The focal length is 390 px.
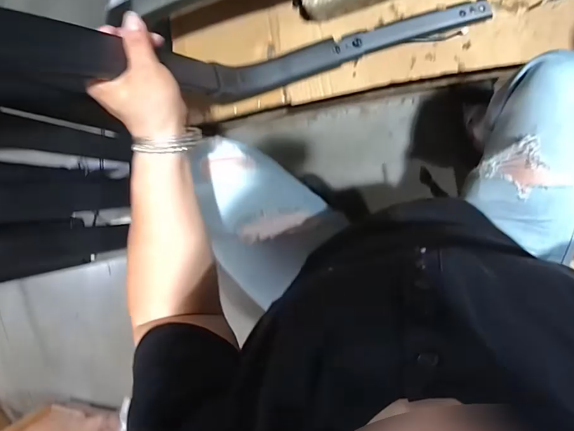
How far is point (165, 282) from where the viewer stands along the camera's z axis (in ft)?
1.076

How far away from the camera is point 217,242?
502mm

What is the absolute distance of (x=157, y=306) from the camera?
33.1 centimetres

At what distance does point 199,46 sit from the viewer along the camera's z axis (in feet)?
1.991

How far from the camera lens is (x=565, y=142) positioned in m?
0.311

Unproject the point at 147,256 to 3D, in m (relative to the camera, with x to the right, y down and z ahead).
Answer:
(-0.124, 0.037, 0.330)

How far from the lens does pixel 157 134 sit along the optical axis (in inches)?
12.34

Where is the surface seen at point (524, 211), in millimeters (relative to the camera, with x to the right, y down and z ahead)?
(254, -1, 368)

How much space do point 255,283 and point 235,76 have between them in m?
0.281

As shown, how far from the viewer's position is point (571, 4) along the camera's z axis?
0.425m

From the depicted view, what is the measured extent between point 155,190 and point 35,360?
1396mm

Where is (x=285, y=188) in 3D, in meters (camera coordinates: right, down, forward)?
(-0.002, -0.036, 0.538)

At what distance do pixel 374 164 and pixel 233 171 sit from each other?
1.266 feet

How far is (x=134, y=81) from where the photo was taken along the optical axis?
0.282 m

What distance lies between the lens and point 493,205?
404 mm
